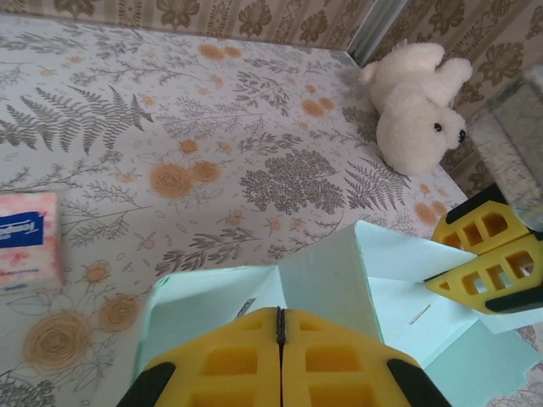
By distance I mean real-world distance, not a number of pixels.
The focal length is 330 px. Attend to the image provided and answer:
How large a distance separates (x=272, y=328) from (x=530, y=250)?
0.398 feet

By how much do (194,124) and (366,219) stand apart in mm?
251

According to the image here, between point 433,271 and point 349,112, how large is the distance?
1.490 ft

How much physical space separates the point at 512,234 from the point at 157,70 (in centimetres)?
43.8

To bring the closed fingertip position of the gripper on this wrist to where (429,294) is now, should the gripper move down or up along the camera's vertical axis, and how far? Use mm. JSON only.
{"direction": "down", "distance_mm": 20}

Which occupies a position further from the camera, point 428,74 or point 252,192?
point 428,74

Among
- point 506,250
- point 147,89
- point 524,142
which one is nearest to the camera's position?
point 524,142

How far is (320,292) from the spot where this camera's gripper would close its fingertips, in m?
0.017

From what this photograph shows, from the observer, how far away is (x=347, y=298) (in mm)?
95

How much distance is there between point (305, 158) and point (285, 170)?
0.045 meters

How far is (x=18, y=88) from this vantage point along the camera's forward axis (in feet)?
1.104

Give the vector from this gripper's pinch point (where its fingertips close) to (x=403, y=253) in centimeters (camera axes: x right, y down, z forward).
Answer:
(4.9, -1.5, 3.6)

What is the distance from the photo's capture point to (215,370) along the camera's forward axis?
7.0 centimetres

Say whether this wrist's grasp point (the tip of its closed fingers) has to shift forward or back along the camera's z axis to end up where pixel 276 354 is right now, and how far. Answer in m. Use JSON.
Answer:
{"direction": "back", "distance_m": 0.028}

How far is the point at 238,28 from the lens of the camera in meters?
0.587

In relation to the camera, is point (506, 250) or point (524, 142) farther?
point (506, 250)

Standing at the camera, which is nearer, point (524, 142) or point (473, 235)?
point (524, 142)

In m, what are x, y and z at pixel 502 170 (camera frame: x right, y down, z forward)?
(0.064, -0.009, 0.092)

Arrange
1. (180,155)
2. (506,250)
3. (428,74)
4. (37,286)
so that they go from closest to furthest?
(506,250) → (37,286) → (180,155) → (428,74)

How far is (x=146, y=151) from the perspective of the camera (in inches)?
14.02

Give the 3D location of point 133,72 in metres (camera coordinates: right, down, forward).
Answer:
(-0.179, -0.167, 0.417)

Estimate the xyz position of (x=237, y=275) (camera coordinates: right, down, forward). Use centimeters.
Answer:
(-1.3, 2.5, 11.5)

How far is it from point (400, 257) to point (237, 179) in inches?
10.71

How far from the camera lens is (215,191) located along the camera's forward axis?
1.187 ft

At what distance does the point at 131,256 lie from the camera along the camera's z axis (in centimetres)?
28.6

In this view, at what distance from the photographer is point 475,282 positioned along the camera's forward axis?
160 mm

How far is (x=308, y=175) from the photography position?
0.438m
